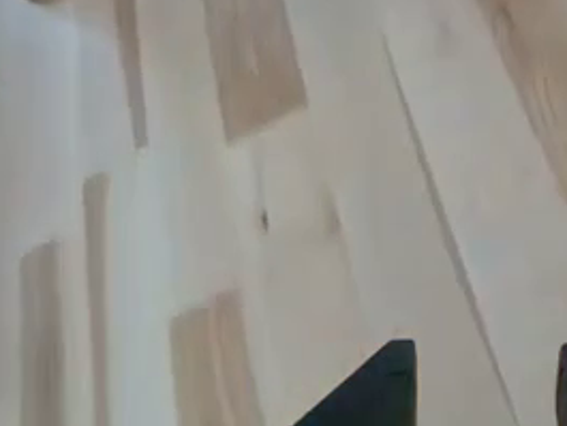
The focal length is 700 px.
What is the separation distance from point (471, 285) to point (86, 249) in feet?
0.67

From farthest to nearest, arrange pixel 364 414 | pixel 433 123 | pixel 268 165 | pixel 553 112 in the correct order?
1. pixel 268 165
2. pixel 433 123
3. pixel 553 112
4. pixel 364 414

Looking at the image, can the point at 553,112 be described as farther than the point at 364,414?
Yes

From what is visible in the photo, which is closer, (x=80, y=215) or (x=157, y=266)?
(x=157, y=266)

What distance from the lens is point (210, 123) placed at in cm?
35.6

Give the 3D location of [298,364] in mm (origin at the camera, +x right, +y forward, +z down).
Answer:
(6, 271, 59)

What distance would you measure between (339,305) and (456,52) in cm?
11.8

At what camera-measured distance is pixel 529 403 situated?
8.49 inches

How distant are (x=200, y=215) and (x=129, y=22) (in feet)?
0.50

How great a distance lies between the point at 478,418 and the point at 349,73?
16.7 cm

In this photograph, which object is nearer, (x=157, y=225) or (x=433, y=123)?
(x=433, y=123)

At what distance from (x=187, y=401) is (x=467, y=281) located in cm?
12.7

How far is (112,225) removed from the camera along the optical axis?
364mm

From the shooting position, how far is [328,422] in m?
0.07

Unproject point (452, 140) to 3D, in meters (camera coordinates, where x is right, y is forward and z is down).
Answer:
(0.068, 0.274, -0.029)

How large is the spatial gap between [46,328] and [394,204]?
0.19 metres

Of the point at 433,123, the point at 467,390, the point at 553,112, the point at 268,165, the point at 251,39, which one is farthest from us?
the point at 251,39

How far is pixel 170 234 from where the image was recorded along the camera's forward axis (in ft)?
1.11

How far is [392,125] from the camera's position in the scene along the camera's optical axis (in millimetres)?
294

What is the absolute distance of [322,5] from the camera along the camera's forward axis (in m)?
0.35

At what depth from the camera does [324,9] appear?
1.135 ft

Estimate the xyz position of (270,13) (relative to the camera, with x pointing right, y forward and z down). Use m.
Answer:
(-0.005, 0.366, -0.100)

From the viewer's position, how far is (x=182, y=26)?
40.0cm
